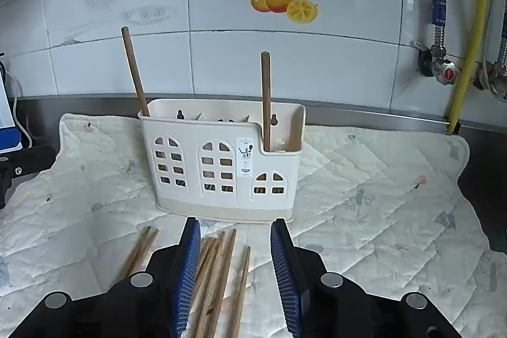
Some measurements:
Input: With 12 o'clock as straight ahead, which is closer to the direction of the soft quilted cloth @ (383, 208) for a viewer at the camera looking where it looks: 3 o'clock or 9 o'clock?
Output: 3 o'clock
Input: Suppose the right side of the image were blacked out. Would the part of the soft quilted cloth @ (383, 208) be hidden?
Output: Yes
